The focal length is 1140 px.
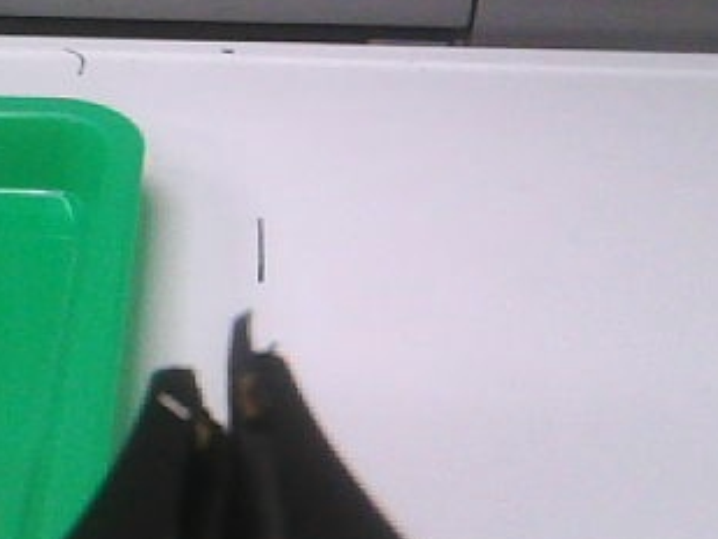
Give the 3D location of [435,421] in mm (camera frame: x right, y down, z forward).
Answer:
(22, 44, 349)

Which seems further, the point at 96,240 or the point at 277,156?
the point at 277,156

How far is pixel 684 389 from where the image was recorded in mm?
372

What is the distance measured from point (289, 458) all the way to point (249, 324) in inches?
11.12

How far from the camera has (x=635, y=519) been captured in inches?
12.92

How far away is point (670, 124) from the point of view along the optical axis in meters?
0.508

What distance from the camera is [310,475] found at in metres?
0.091

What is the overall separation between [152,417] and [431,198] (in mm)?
350

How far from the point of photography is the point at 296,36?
0.549 meters

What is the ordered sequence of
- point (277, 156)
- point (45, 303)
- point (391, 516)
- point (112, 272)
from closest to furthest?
point (391, 516)
point (112, 272)
point (45, 303)
point (277, 156)

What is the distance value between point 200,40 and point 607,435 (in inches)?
11.23

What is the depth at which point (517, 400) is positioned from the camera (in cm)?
36.0

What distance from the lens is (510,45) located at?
0.563 metres

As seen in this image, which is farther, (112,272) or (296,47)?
(296,47)

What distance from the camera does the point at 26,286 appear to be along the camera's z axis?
373mm

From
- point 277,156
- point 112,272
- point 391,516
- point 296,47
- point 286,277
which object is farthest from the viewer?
point 296,47

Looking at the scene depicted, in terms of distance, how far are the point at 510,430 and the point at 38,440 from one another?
136 millimetres

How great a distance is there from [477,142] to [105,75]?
16.6 centimetres

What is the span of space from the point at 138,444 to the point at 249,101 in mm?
410

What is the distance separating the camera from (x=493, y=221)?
1.428 feet

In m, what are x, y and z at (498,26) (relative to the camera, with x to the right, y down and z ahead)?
(0.067, -0.117, 0.556)

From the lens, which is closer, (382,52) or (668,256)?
(668,256)

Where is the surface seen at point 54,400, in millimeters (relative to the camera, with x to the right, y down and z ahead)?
(-87, 38, 326)
